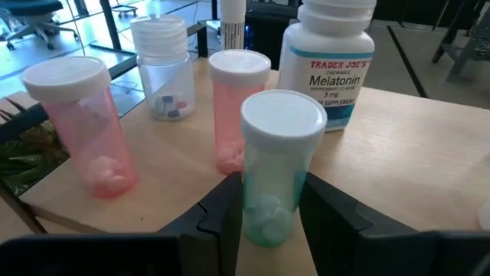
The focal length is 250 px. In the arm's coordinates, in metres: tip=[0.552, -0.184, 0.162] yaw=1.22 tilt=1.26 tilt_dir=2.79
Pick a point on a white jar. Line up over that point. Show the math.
White jar: pixel (330, 57)
Spot straight below the gripper: (274, 181)
Offset right in the picture ~ 0.032 m
Offset up in the picture ~ 0.058 m
Picture right, in the arm's axes = (cos(yaw), sin(yaw)) = (cos(1.22), sin(1.22)) = (0.344, 0.939)
Picture up, in the arm's axes = (-sin(yaw), cos(yaw)) = (-0.939, 0.344)
Move = offset right * picture right + offset up * picture up = 0.032 * (0.344, 0.939) + 0.058 * (-0.939, 0.344) = (-0.043, 0.050) m
Goal = tip + move = (0.552, -0.184) + (-0.043, 0.050) = (0.509, -0.134) m
Length of the move = sqrt((-0.043)**2 + 0.050**2) = 0.066 m
Lined up already (within 0.02 m)? 0.066 >= 0.02, so no
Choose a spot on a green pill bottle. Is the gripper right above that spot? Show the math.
Green pill bottle: pixel (276, 165)
Spot straight below the gripper: (274, 181)
Offset right in the picture ~ -0.002 m
Offset up in the picture ~ -0.018 m, after correcting for the viewing angle (in raw pixels, the point is above the landing spot)
Picture right, in the arm's axes = (cos(yaw), sin(yaw)) = (cos(1.22), sin(1.22)) = (0.344, 0.939)
Picture up, in the arm's axes = (-sin(yaw), cos(yaw)) = (-0.939, 0.344)
Move = offset right * picture right + offset up * picture up = -0.002 * (0.344, 0.939) + (-0.018) * (-0.939, 0.344) = (0.016, -0.008) m
Goal = tip + move = (0.552, -0.184) + (0.016, -0.008) = (0.568, -0.192) m
Length of the move = sqrt(0.016**2 + (-0.008)**2) = 0.018 m
Lined up (within 0.02 m)? 0.018 < 0.02, so yes
